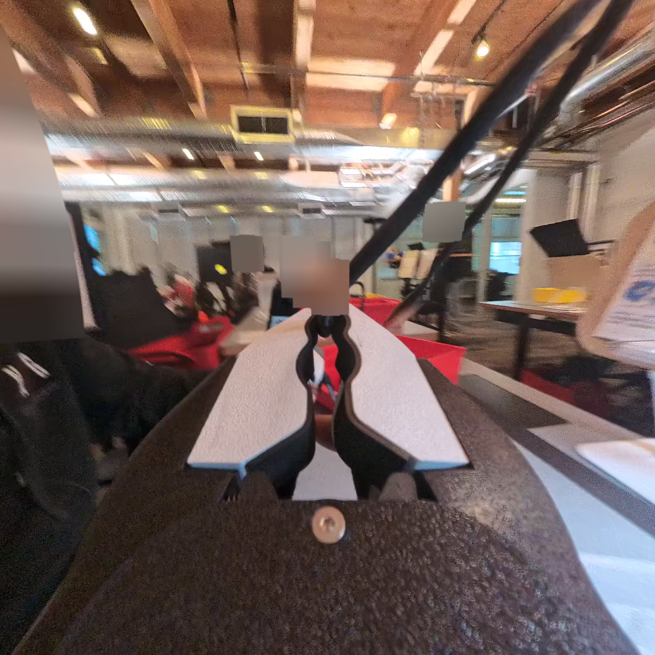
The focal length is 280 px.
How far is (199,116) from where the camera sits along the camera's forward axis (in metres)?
3.608

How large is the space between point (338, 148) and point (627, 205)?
3.948 metres

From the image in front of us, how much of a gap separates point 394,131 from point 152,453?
4.560m

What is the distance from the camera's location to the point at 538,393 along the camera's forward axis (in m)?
0.601

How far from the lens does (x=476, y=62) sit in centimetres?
336.9

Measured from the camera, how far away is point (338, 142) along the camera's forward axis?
3565 millimetres

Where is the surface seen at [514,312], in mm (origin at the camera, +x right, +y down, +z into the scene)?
(1416, -106, 2098)

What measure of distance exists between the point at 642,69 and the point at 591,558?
476.8cm

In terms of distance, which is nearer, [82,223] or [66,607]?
[66,607]

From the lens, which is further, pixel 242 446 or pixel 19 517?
pixel 19 517

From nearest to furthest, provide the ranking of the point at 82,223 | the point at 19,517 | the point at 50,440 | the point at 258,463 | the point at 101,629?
the point at 101,629
the point at 258,463
the point at 19,517
the point at 50,440
the point at 82,223

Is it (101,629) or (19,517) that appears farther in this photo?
(19,517)

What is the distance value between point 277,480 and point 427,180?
0.382 ft

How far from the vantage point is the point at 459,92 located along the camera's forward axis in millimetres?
3892

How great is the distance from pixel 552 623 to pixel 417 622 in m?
0.019

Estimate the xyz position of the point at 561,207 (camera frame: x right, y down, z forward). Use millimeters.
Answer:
(3772, -1925, 4491)

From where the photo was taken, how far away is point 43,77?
280.5 cm

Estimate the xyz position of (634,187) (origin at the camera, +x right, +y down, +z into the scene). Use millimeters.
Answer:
(4036, -1838, 3658)

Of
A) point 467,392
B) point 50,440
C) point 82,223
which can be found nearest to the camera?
point 50,440

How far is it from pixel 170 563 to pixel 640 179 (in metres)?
5.743

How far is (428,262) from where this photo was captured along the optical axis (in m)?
2.955

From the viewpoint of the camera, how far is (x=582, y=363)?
183.0 centimetres

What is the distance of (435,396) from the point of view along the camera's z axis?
8.0 cm
